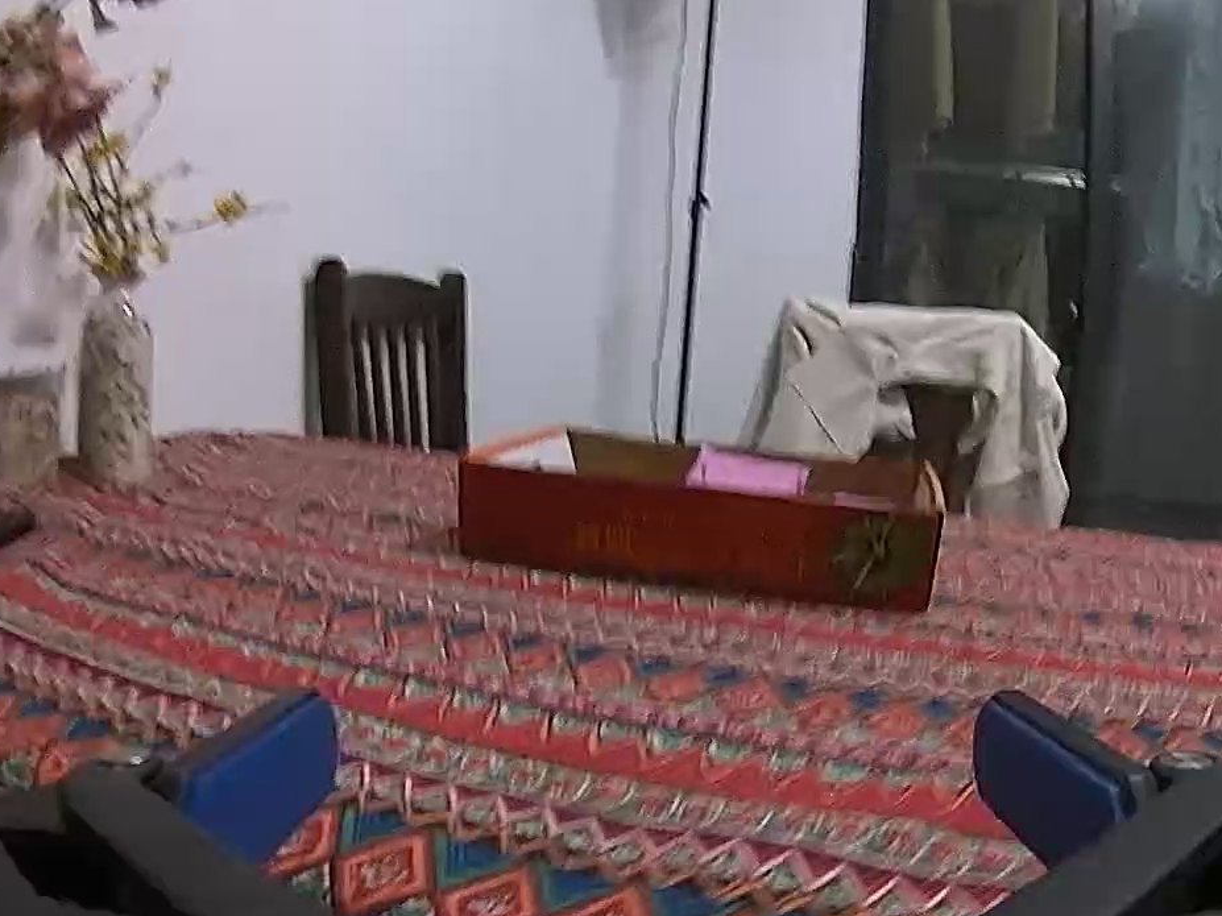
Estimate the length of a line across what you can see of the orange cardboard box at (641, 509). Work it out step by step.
Real span ≈ 31.4 cm
Edges: (459, 492), (939, 538)
Span in the image = sqrt((939 - 459)^2 + (538 - 492)^2) = 482 px
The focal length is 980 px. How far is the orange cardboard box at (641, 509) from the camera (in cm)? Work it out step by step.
Distance = focal length * real span / span in the image = 980 * 31.4 / 482 = 63.8 cm
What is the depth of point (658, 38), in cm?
217.9
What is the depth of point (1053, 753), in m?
0.10
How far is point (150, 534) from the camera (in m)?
0.62
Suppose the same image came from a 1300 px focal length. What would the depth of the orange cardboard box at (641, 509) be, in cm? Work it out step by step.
Distance = focal length * real span / span in the image = 1300 * 31.4 / 482 = 84.7 cm
